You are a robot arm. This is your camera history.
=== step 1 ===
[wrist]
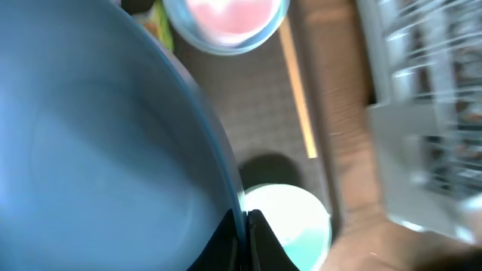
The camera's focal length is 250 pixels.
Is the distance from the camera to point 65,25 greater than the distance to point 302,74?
No
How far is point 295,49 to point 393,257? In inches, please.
They're about 12.4 in apart.
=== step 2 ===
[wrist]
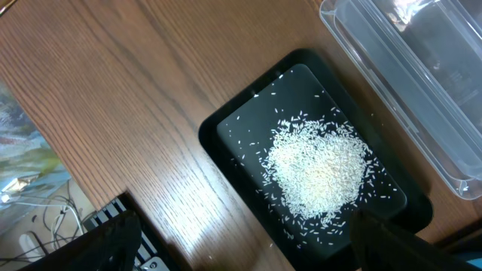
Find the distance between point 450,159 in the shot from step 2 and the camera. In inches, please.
Roughly 12.8 in.
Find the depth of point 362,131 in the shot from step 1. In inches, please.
Roughly 12.4 in from the viewpoint.
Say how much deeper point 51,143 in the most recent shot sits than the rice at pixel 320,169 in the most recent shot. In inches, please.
2.2 in.
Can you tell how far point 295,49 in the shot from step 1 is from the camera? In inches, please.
11.4 in.
